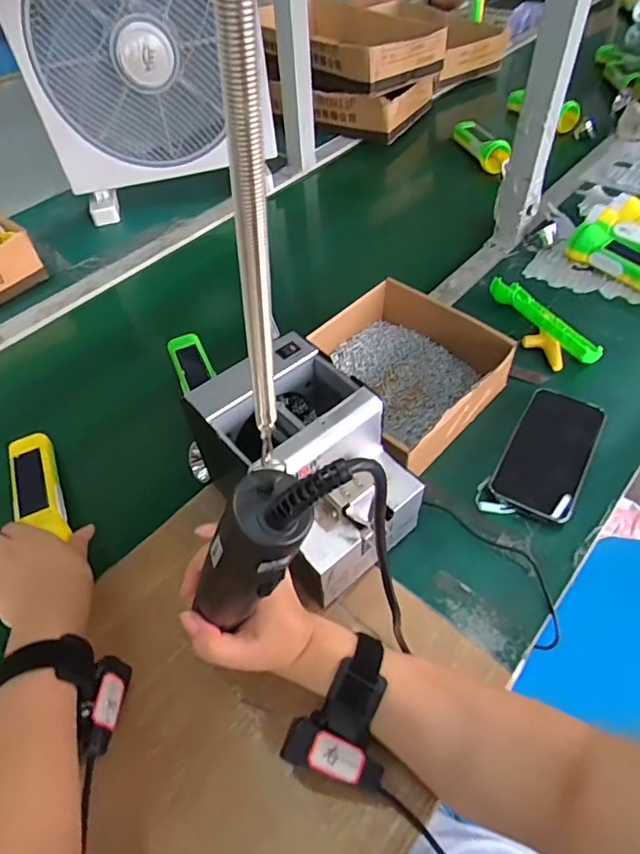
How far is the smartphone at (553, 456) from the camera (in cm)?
54.7
